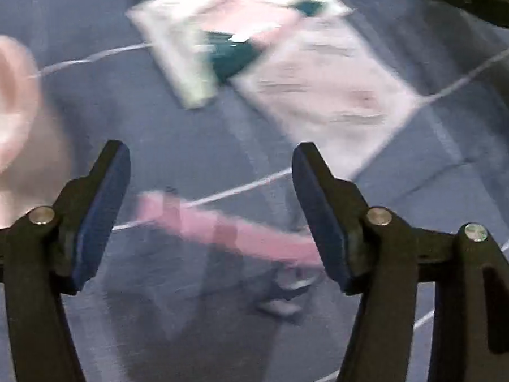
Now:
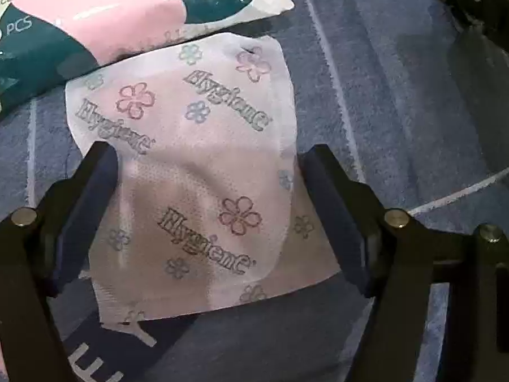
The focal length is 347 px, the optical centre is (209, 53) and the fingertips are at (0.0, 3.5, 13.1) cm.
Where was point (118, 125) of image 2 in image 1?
[286, 84]
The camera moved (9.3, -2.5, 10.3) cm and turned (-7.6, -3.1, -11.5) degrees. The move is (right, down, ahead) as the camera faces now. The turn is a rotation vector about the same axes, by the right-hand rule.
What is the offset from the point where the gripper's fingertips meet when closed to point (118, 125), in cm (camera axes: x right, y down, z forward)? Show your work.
In image 1: (286, 84)
Lens distortion: small
With the camera's turn undone = (286, 84) rotated by (7.6, 3.1, 11.5) degrees = (302, 55)
Parallax in x = 302 - 118 = 184 px
Pixels from centre = 302 - 209 = 93 px
Depth = (focal length × move right - pixels from centre × move ahead) / parallax = (347 × 9.3 - 93 × 10.3) / 184 = (3227.1 - 957.9) / 184 = 2269.2 / 184 = 12.3 cm
Right of the camera ≈ -3.4 cm
Down from the camera ≈ 2.7 cm
Offset = (right, down, depth) - fingertips = (-3.4, 2.7, 12.3) - (0.0, 3.5, 13.1) = (-3.4, -0.8, -0.8) cm
Between the fingers? maybe
